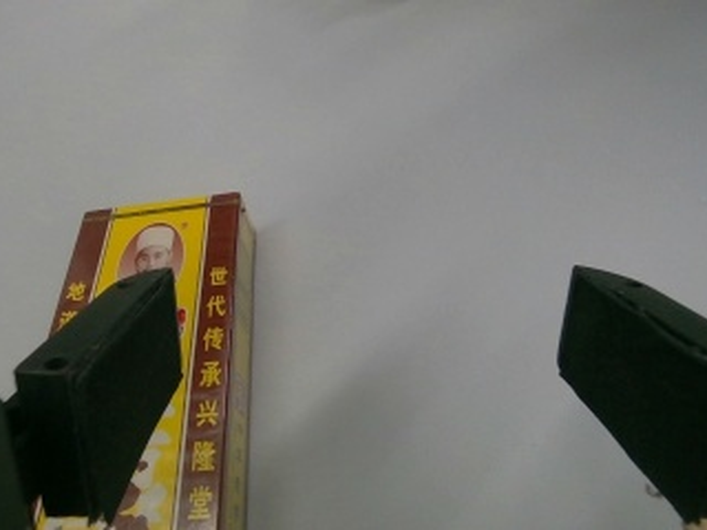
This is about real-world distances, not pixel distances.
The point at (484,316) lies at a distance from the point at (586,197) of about 65 millimeters.
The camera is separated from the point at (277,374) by 155 millimeters.
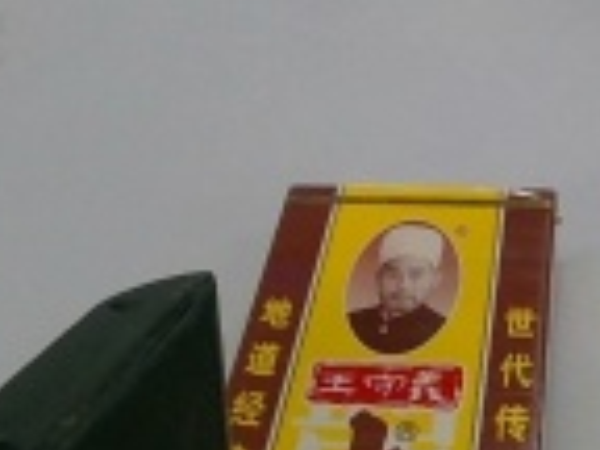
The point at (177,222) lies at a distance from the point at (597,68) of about 120 millimeters.
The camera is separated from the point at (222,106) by 266 millimeters.
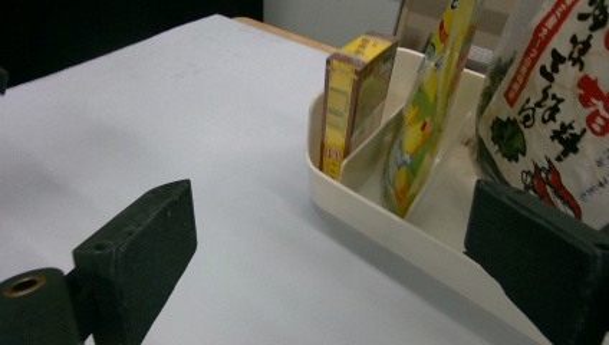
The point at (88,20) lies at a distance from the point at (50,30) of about 132 millimeters.
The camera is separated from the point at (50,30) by 1118 millimeters.
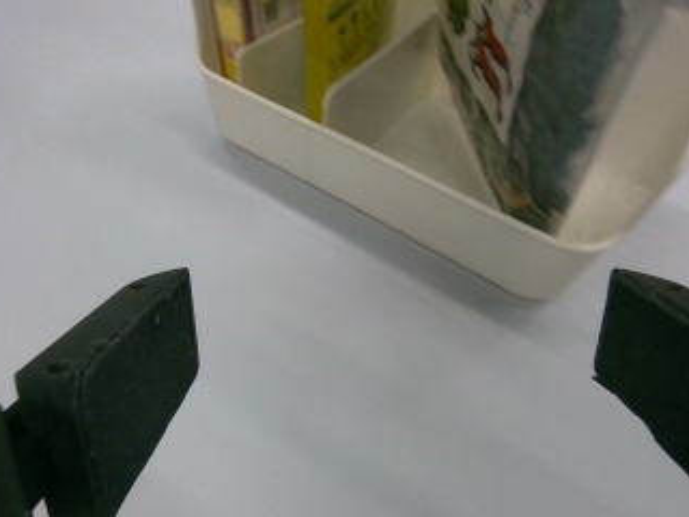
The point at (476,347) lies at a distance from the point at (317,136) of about 119 millimeters.
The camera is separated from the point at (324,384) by 188 millimeters.
